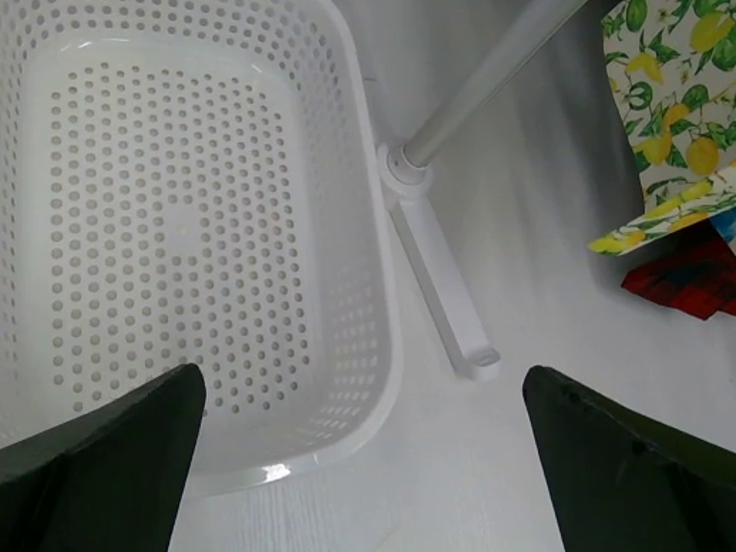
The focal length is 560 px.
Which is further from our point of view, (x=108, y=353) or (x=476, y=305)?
(x=476, y=305)

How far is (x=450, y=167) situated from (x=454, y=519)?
0.996 feet

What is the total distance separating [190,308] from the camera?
380 millimetres

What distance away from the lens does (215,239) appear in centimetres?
40.2

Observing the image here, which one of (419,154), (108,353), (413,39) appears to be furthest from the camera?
(413,39)

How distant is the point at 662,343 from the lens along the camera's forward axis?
543 mm

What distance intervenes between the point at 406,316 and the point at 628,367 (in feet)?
0.77

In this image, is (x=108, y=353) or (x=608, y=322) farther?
(x=608, y=322)

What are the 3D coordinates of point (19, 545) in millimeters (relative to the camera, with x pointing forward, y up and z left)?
(69, -35, 45)

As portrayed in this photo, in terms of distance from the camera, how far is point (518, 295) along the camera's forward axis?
1.630 ft

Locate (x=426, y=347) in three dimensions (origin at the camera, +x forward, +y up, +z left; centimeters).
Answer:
(44.4, -5.8, -4.7)

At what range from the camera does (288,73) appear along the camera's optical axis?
1.478 feet

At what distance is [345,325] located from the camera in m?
0.39

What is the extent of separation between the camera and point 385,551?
38.0cm

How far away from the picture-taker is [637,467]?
8.7 centimetres

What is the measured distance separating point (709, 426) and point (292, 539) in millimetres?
425

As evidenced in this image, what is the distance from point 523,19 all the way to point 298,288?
0.754 feet

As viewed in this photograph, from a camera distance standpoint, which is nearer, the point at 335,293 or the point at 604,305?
the point at 335,293

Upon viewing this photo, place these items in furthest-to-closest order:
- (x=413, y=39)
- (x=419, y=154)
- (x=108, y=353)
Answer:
(x=413, y=39) → (x=419, y=154) → (x=108, y=353)

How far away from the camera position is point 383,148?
1.512 ft

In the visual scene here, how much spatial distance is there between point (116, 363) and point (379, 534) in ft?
0.70

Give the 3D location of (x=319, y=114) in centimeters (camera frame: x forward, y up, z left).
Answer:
(42.7, 12.2, 3.6)

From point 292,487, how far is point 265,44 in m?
0.33
